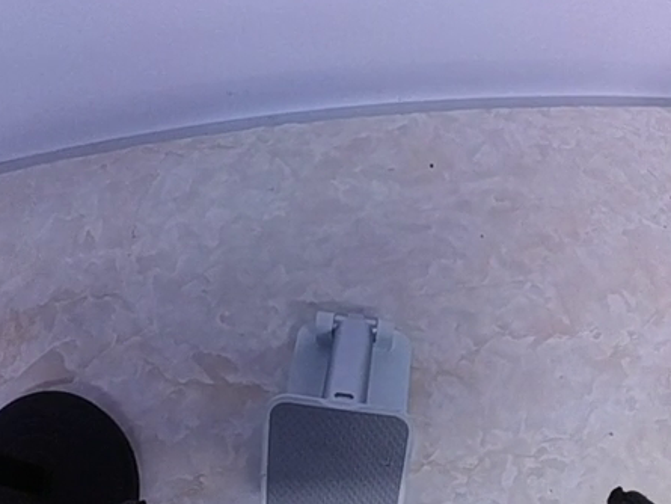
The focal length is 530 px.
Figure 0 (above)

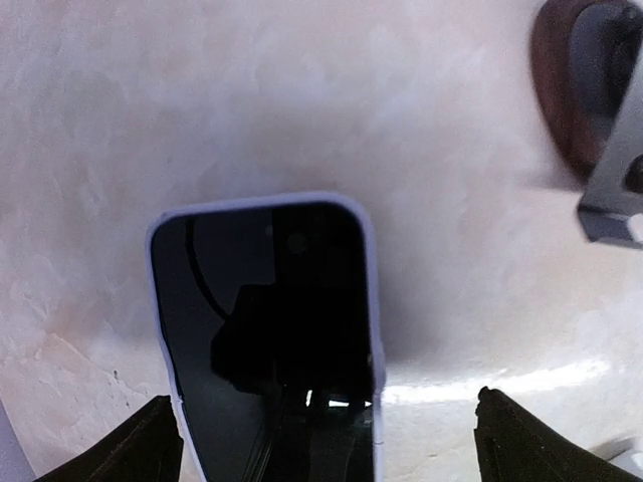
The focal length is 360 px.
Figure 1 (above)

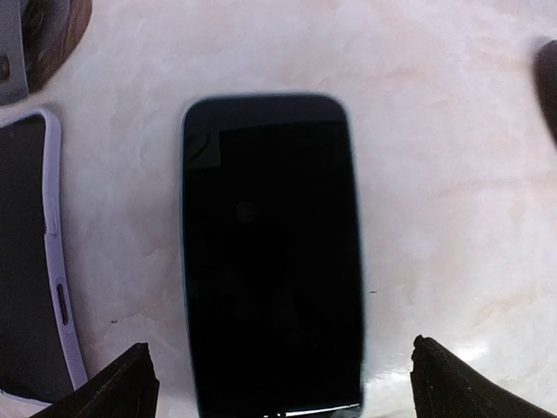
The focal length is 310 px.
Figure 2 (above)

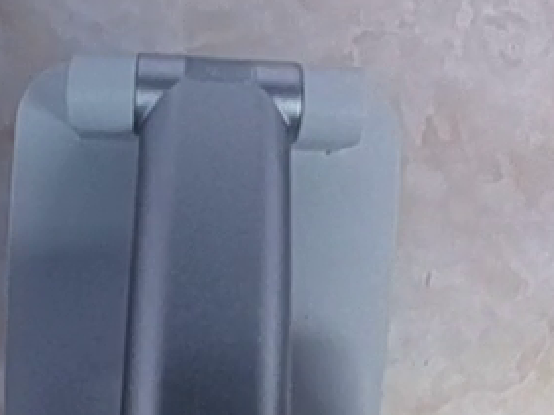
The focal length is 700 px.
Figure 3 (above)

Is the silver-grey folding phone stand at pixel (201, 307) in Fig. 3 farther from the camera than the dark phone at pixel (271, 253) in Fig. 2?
No.
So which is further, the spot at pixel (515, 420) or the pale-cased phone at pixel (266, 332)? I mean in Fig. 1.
The pale-cased phone at pixel (266, 332).
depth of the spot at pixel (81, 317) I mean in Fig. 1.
0.131 m.
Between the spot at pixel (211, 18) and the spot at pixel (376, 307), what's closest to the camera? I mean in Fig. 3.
The spot at pixel (376, 307).
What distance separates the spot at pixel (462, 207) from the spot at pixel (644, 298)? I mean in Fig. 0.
0.146 m.
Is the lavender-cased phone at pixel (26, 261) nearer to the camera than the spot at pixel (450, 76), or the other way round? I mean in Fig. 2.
The lavender-cased phone at pixel (26, 261).
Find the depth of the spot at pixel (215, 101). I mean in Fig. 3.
0.097 m.
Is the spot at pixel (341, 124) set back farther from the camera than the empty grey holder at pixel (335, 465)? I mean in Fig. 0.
Yes.
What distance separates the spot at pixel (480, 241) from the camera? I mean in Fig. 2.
0.129 m.
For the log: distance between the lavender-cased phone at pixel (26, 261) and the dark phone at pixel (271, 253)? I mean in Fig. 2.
0.116 m.
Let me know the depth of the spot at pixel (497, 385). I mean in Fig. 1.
0.119 m.
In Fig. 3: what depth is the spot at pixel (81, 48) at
0.248 m.
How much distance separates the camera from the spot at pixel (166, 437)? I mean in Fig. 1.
0.085 m.
